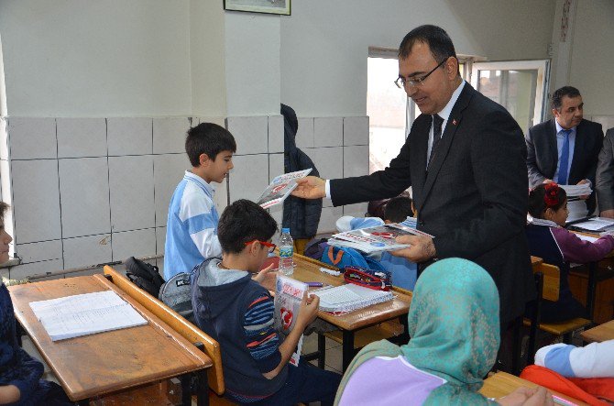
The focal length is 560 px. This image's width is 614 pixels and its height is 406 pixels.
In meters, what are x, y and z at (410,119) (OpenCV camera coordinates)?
(1.06, -0.86, 5.80)

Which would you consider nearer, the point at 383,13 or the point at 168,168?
the point at 168,168

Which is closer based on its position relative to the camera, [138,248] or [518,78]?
[138,248]

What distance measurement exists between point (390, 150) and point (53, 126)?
3382 millimetres

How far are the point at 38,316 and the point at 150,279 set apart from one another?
2.13ft

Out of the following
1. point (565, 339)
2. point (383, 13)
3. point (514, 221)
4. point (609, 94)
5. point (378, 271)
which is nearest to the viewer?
point (514, 221)

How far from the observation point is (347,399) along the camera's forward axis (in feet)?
4.37

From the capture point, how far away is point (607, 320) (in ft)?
14.3

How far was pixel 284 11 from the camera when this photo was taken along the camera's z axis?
4.01 metres

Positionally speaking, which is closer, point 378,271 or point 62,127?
point 378,271

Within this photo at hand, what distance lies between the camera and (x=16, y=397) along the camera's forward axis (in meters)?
1.80

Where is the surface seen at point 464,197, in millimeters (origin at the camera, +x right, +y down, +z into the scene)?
(598, -21, 2141)

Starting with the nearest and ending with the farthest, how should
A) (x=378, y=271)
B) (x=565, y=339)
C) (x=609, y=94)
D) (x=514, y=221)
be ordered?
(x=514, y=221) < (x=378, y=271) < (x=565, y=339) < (x=609, y=94)

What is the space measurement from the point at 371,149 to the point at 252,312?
383 centimetres

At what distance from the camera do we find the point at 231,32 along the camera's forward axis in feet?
12.5

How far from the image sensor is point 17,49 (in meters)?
3.51

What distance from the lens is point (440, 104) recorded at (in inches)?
86.2

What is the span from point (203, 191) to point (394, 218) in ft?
4.00

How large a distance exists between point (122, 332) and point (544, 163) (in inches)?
154

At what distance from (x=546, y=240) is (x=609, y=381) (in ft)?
6.71

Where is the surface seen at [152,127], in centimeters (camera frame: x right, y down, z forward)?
(-111, -54, 405)

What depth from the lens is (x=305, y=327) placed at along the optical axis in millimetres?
2270

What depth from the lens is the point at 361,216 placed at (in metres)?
5.35
